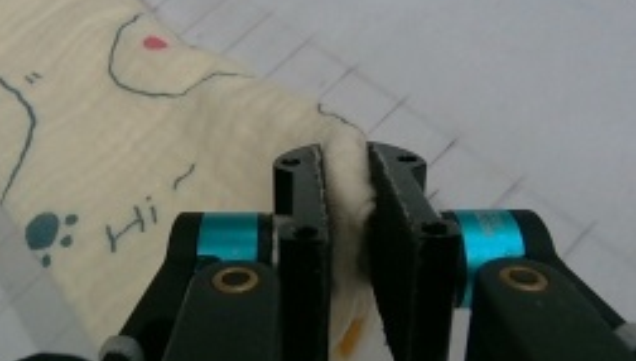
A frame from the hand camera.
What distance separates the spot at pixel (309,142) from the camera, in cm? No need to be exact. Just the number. 12
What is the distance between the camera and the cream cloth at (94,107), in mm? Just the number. 178
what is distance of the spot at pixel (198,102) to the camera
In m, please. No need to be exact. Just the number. 0.16
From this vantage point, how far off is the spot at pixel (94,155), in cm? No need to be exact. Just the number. 17
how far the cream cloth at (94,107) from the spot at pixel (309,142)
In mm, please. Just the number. 96
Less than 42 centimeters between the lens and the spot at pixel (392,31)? Yep.
